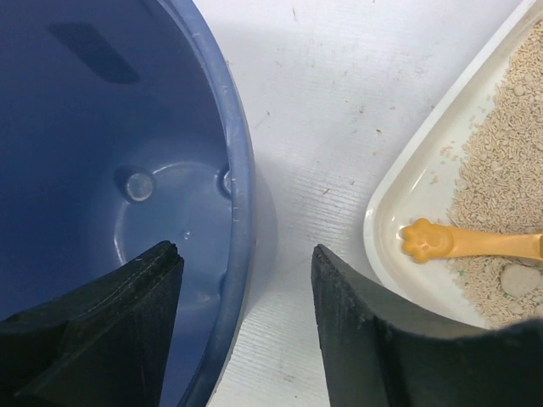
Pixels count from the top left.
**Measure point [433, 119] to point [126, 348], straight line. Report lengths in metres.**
0.341 metres.

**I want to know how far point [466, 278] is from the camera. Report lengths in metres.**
0.342 metres.

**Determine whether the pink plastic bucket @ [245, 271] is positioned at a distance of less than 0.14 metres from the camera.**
There isn't a pink plastic bucket in this view.

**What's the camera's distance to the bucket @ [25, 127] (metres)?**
0.254 metres.

